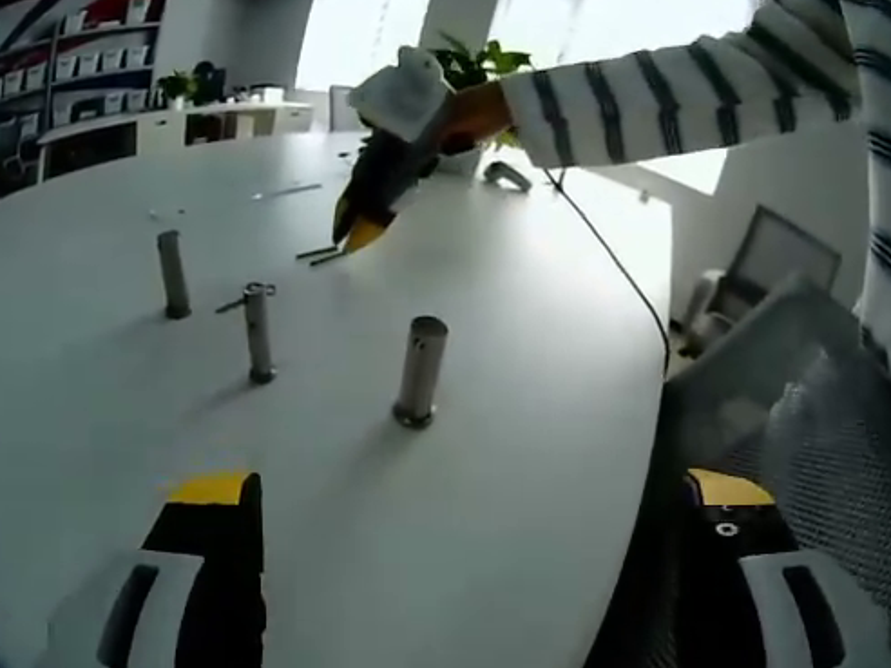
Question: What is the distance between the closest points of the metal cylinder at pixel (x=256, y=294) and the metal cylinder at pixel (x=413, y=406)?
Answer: Approx. 7.9 centimetres

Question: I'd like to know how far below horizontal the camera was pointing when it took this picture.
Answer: Approx. 34°

